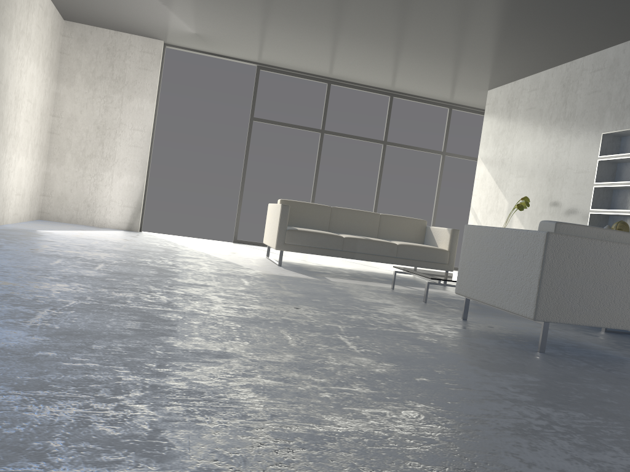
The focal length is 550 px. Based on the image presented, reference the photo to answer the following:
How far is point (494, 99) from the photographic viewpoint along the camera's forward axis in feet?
23.2

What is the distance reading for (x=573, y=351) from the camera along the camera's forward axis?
2.85 meters

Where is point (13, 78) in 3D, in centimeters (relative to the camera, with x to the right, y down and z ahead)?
(-287, -150, 520)

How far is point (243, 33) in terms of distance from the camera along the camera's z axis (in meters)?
6.30

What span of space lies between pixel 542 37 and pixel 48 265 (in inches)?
184

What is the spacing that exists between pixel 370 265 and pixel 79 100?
4.24 meters

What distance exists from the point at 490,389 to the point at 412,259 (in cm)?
367

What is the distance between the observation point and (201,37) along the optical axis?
669cm

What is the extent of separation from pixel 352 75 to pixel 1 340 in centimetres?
646

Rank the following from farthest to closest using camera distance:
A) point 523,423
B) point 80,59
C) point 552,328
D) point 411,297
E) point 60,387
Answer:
point 80,59 → point 411,297 → point 552,328 → point 523,423 → point 60,387

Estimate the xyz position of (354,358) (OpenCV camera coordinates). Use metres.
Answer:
(0.15, 0.46, 2.05)

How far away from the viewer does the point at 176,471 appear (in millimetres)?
1011

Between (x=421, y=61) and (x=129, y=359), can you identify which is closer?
(x=129, y=359)

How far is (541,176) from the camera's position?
594 cm

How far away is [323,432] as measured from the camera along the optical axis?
1.30 metres

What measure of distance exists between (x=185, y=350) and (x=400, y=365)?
0.79 m

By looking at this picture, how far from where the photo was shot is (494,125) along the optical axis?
6992 mm

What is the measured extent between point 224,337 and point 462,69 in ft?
17.8

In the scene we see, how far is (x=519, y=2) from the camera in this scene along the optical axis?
4.51 meters

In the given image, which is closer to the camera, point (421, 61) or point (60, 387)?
point (60, 387)

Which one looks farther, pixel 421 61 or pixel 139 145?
pixel 139 145

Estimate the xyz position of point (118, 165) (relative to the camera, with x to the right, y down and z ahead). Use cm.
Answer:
(-253, -91, 702)

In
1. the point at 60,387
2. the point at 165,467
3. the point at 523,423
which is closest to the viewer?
the point at 165,467
